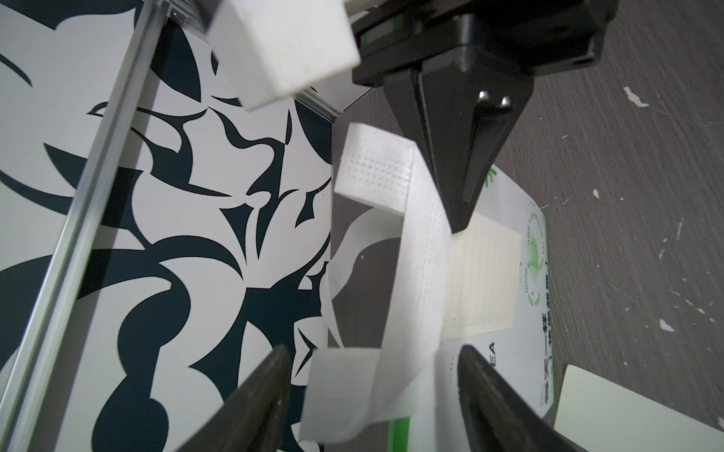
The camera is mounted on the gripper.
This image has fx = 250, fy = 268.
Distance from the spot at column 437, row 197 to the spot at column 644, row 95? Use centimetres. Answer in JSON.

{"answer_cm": 36.4}

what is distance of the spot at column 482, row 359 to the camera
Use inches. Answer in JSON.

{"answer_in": 3.3}

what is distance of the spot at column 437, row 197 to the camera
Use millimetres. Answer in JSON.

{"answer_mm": 104}

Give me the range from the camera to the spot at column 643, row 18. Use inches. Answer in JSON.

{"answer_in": 12.0}

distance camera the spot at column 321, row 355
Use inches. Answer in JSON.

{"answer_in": 3.8}

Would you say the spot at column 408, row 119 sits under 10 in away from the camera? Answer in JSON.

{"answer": true}

